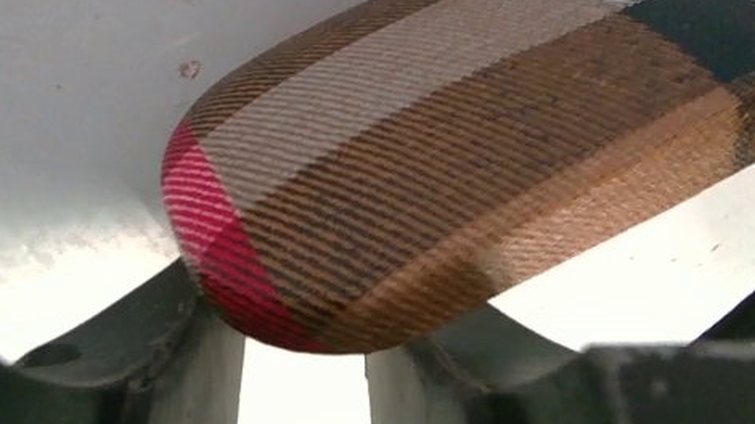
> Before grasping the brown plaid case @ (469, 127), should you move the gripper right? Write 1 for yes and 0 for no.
1
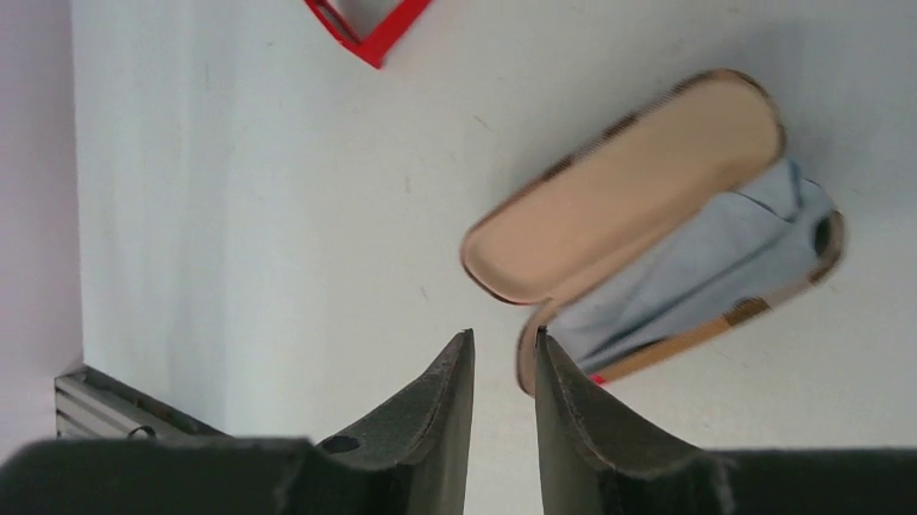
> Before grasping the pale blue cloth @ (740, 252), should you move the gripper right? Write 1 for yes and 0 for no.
1
